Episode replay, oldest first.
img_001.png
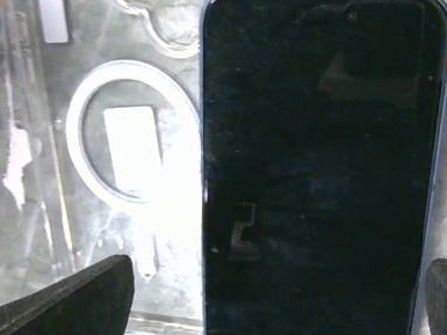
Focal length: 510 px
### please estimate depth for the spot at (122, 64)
18.6 cm

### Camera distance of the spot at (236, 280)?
17.1 cm

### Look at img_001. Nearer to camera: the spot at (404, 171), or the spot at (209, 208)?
The spot at (404, 171)

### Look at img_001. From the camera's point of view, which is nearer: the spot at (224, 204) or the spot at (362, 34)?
The spot at (362, 34)

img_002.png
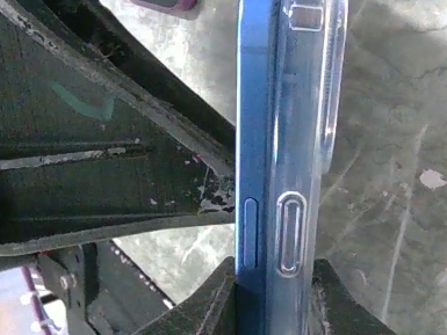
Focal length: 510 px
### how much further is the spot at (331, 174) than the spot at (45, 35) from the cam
4.9 cm

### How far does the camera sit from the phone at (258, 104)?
10.2 cm

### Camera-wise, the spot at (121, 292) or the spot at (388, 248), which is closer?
The spot at (388, 248)

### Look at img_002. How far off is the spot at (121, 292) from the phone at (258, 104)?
27.1 cm

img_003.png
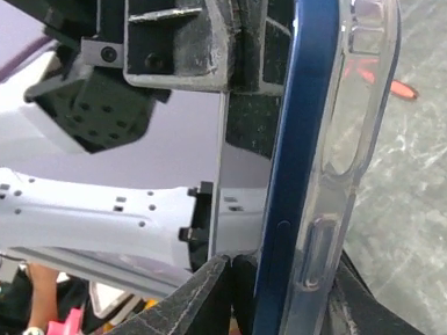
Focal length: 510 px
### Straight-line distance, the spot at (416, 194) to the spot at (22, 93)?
32.4 cm

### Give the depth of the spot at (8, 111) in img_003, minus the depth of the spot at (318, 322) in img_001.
19.2 cm

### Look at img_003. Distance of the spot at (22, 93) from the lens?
35.1 cm

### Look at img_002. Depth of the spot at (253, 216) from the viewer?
11.0 cm

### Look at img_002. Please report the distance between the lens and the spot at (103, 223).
14.7 cm

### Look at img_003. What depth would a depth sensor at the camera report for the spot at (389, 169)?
49.2 cm

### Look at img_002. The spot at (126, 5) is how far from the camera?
27.5 cm

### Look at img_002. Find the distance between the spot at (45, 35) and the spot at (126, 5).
15.6 cm

